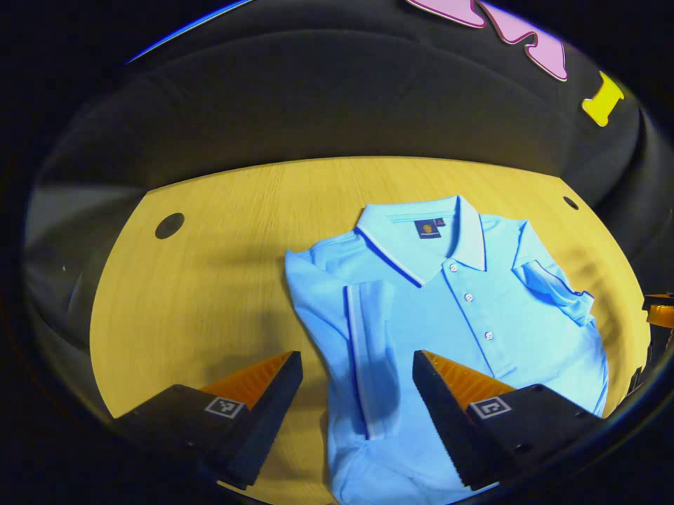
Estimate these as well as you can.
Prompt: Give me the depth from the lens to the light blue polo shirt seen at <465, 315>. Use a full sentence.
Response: The distance between the camera and the light blue polo shirt seen at <465, 315> comes out to 7.0in.

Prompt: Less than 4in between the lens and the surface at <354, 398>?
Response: no

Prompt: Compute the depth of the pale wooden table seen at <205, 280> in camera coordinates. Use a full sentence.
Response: The camera sees the pale wooden table seen at <205, 280> at a depth of 8.5in.

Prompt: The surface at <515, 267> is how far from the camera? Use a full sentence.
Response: Measured from the camera, the surface at <515, 267> is 8.2in away.

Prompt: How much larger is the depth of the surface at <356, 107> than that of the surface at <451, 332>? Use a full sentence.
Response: With the surface at <451, 332> set to zero depth, the surface at <356, 107> sits at 3.3in.

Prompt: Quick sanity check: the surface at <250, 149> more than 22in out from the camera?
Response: no

